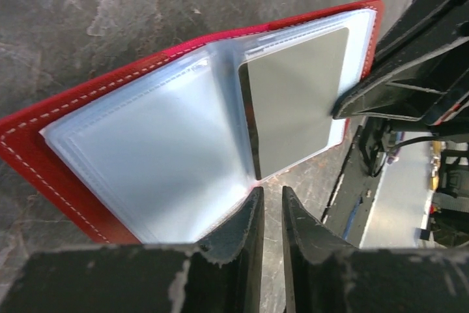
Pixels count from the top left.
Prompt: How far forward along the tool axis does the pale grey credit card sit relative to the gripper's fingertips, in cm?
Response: 2.6 centimetres.

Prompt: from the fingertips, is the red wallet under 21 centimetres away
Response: Yes.

